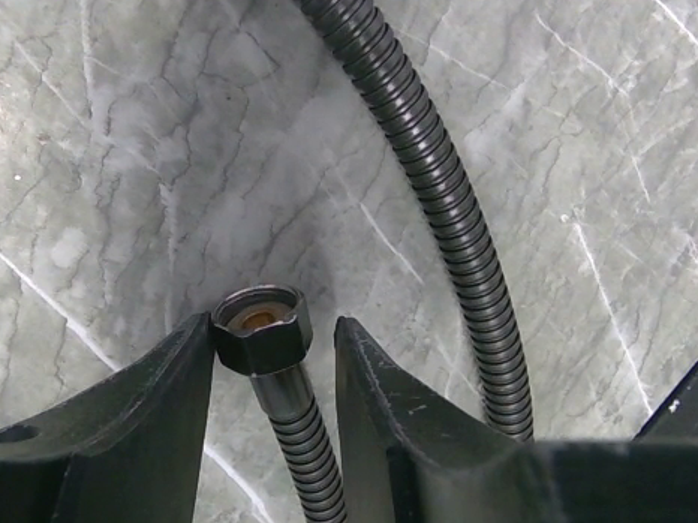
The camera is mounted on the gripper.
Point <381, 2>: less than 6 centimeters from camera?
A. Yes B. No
B
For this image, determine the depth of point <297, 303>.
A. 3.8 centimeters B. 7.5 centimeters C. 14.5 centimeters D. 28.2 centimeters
C
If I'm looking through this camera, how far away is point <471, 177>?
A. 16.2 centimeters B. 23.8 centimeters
A
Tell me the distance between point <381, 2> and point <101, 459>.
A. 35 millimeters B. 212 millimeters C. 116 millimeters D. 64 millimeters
C
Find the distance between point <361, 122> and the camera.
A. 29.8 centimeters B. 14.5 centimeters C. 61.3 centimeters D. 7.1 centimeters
B
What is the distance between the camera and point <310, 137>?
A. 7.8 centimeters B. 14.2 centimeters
B
